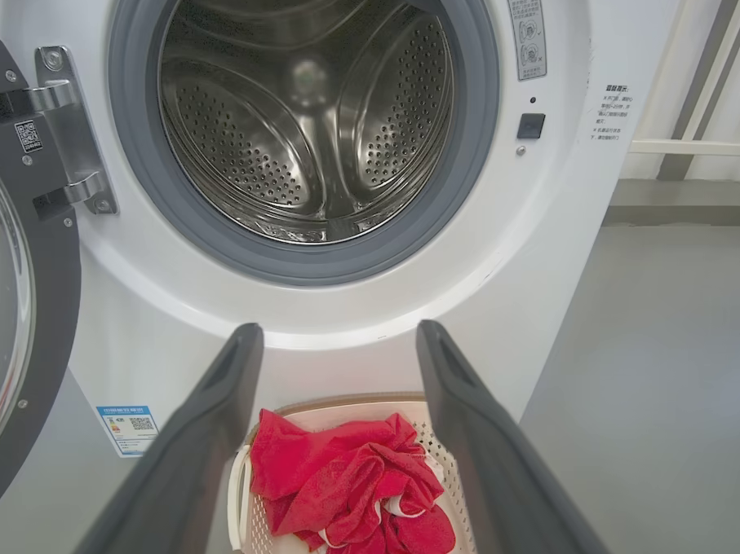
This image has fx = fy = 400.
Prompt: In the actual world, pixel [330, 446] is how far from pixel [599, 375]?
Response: They're about 23.8 inches apart.

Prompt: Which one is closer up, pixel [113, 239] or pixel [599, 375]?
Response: Pixel [113, 239] is nearer.

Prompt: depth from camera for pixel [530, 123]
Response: Close to 15.4 inches.

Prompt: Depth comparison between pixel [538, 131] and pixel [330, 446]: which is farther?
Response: Pixel [330, 446] is further away.

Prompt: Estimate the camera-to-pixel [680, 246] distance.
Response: Maybe 51.9 inches.

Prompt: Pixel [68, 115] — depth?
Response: 12.6 inches, roughly.

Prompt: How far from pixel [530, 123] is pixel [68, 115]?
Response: 16.3 inches

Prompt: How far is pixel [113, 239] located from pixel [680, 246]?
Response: About 61.7 inches apart.

